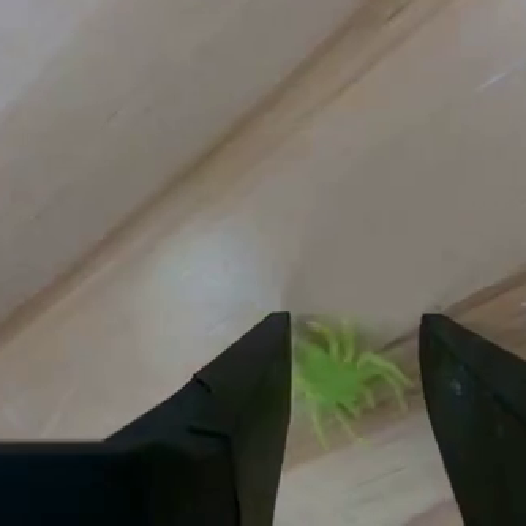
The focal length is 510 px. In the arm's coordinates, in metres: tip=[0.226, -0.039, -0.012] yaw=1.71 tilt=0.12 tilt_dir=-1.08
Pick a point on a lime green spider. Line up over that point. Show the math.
Lime green spider: pixel (338, 383)
Where the gripper would land: (358, 335)
Gap right in the image ≈ -0.004 m
Gap up in the image ≈ -0.014 m
Image right, in the arm's axes = (cos(yaw), sin(yaw)) = (cos(1.71), sin(1.71)) = (-0.139, 0.990)
Image up, in the arm's axes = (-sin(yaw), cos(yaw)) = (-0.990, -0.139)
Move = gap right × image right + gap up × image up = -0.004 × (-0.139, 0.990) + (-0.014) × (-0.990, -0.139) = (0.014, -0.002) m
Goal = tip + move = (0.226, -0.039) + (0.014, -0.002) = (0.240, -0.041) m
Length of the move = √(0.014² + (-0.002)²) = 0.014 m
Lined up already (within 0.02 m)? 0.014 < 0.02, so yes
